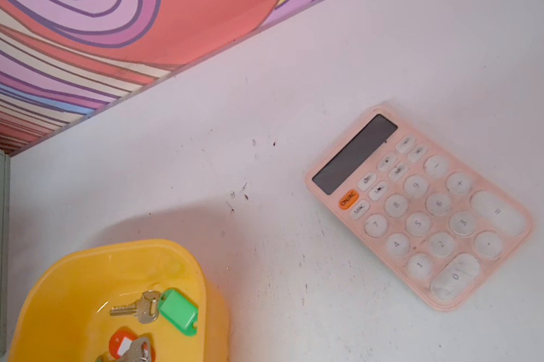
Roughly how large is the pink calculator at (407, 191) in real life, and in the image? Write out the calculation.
True span ≈ 14.7 cm
Edges: (345, 133), (493, 272)
Span in pixels = sqrt((493 - 345)^2 + (272 - 133)^2) = 203 px
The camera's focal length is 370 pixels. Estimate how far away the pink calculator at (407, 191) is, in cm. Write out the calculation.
Distance from the camera = focal length * true span / span in pixels = 370 * 14.7 / 203 = 26.8 cm
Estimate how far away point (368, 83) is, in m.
0.34
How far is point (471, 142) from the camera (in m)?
0.28
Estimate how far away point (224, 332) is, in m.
0.28
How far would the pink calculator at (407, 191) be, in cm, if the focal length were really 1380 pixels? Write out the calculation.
Distance from the camera = focal length * true span / span in pixels = 1380 * 14.7 / 203 = 99.9 cm
